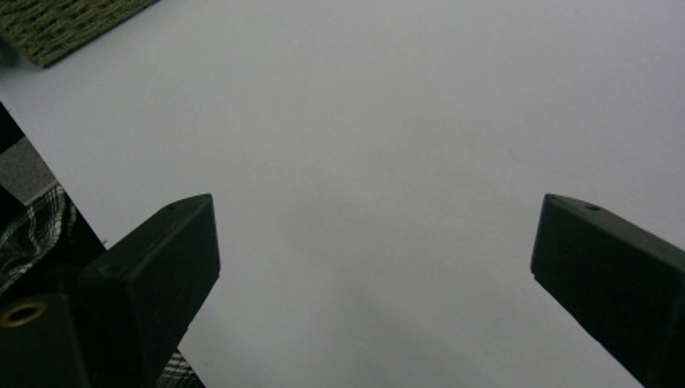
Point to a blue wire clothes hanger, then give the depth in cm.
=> no blue wire clothes hanger in this image
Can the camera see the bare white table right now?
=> yes
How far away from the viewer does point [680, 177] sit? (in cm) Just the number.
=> 19.2
